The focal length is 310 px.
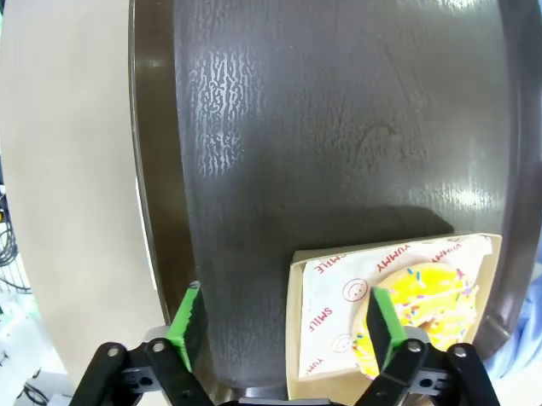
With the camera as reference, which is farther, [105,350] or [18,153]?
[18,153]

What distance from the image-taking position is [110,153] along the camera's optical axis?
35.5 cm

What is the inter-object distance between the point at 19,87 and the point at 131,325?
1.300ft

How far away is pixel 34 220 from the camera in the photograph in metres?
0.360

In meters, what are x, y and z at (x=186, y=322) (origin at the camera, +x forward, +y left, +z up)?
(0.114, 0.034, -0.048)

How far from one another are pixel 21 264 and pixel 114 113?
18.20 inches

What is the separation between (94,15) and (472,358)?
0.480 metres

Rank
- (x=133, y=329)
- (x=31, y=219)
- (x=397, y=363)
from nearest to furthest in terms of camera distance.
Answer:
(x=397, y=363) < (x=31, y=219) < (x=133, y=329)

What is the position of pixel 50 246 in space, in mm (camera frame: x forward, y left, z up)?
(372, 324, -61)

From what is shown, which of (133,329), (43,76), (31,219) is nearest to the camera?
(43,76)

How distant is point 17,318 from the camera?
49.2 cm

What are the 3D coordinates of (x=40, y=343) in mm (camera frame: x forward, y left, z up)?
(515, 531, -319)

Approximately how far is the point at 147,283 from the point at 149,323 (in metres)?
0.070

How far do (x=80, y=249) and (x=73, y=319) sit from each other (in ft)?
0.434

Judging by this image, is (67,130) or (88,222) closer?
(67,130)

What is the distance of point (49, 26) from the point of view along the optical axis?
11.75 inches

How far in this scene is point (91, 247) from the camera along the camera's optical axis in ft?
1.248

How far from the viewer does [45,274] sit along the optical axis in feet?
1.247

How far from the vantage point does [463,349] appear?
0.079 meters

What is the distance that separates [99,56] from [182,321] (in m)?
0.364

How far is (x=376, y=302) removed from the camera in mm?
120

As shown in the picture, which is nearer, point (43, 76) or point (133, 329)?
point (43, 76)

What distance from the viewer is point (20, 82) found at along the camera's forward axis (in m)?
0.311
